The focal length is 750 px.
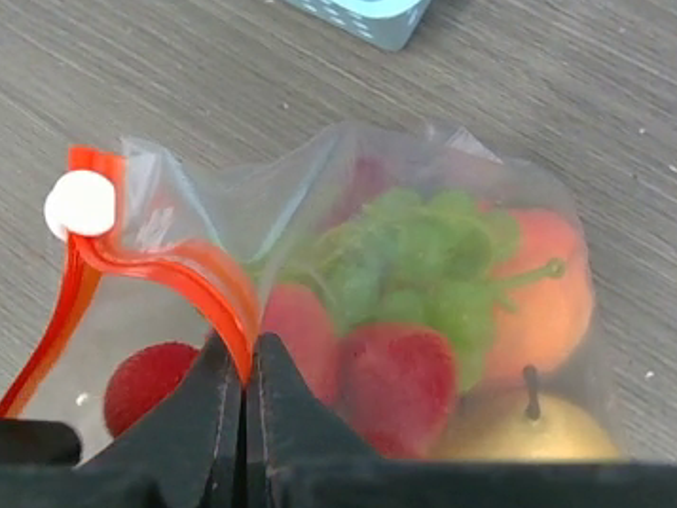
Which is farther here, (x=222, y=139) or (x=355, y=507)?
(x=222, y=139)

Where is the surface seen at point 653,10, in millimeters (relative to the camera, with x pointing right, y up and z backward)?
(139, 108, -345)

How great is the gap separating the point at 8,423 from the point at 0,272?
0.238 metres

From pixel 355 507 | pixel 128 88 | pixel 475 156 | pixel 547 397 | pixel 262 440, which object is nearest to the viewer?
pixel 355 507

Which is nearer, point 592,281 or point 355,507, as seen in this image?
point 355,507

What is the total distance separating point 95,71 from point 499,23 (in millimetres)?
207

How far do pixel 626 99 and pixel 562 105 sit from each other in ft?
0.089

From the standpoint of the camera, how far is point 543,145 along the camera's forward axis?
35.2 centimetres

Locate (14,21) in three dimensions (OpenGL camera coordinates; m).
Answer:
(-0.180, 0.130, -0.397)

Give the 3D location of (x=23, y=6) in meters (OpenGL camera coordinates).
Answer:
(-0.175, 0.138, -0.396)

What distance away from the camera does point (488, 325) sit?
0.319 metres

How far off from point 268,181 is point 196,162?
4.1 centimetres

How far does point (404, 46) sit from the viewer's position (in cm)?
36.3

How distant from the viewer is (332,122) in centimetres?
36.8

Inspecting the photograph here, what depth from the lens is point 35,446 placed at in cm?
18.1

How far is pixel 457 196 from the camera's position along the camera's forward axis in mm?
350

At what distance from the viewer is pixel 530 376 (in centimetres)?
32.7

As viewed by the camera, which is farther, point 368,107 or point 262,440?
point 368,107

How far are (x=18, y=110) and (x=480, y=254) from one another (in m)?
0.260

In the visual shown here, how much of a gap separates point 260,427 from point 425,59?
294 millimetres

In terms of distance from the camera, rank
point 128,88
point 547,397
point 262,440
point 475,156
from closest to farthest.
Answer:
point 262,440, point 547,397, point 475,156, point 128,88

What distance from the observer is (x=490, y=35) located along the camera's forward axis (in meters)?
0.356

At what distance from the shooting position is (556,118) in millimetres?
351
